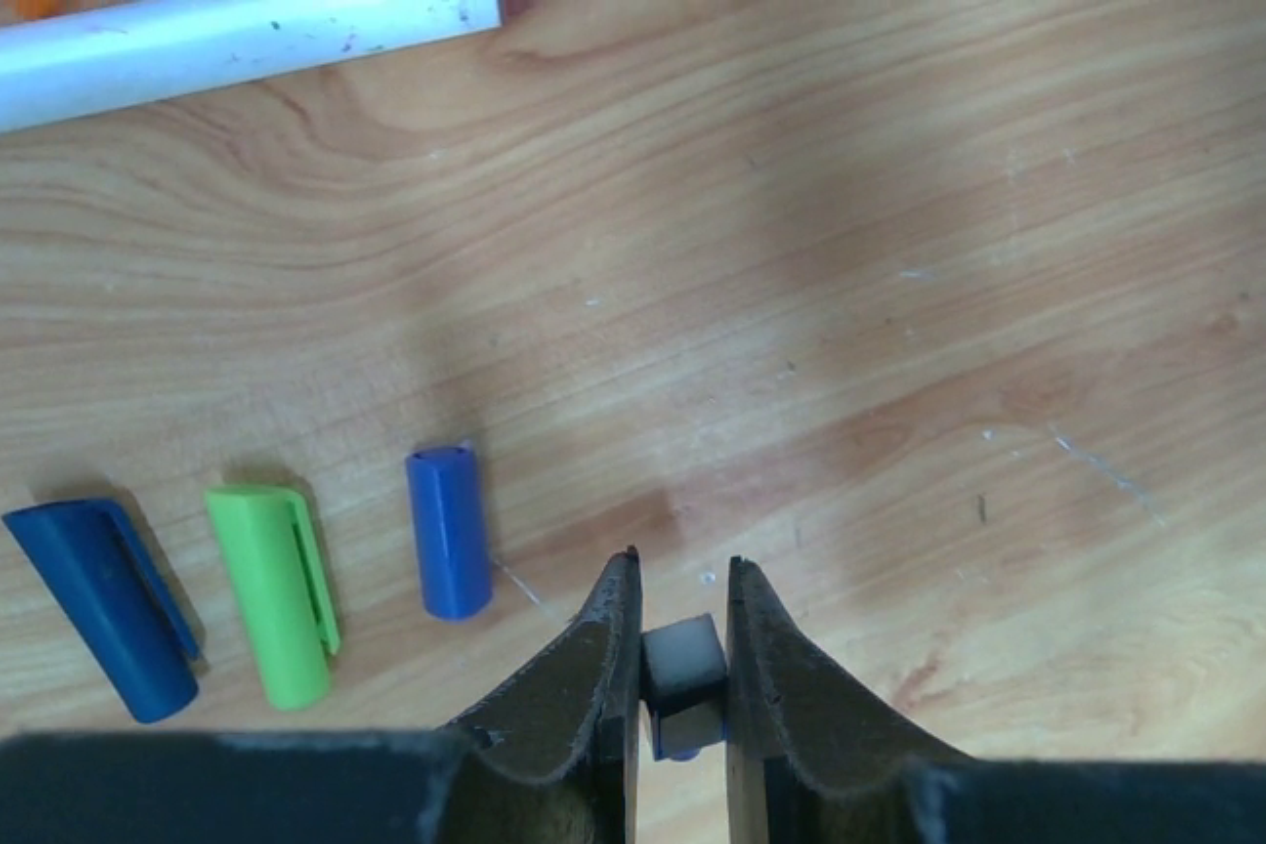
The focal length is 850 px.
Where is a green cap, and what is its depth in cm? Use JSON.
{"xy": [260, 512], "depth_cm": 14.1}
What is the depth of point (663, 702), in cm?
12.8
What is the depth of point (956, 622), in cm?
19.7
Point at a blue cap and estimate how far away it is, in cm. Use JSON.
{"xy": [77, 536], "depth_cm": 13.5}
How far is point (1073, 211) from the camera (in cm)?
17.7
